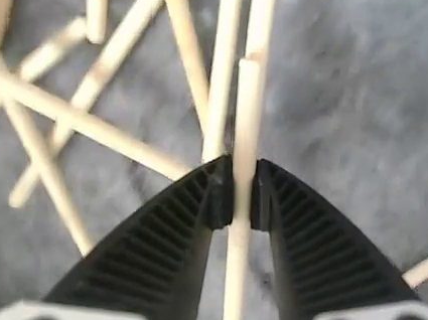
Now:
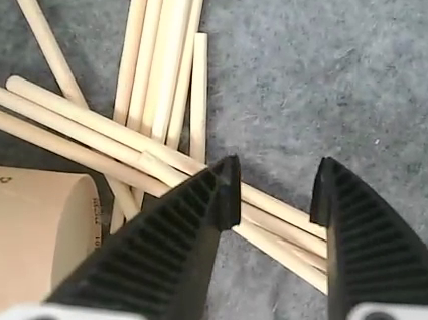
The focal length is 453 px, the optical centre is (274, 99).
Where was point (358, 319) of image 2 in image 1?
on the gripper
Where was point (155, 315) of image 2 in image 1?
on the gripper
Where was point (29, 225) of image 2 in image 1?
out of view
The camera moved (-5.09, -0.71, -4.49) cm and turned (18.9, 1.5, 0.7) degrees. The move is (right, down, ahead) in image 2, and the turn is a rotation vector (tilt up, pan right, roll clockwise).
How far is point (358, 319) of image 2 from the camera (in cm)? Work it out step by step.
Match in image 1: it moves with the camera, so can't triangulate
Depth by eye ~ 7.5 cm
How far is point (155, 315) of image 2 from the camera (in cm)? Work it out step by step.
Match in image 1: it moves with the camera, so can't triangulate
Depth by eye ~ 7.8 cm
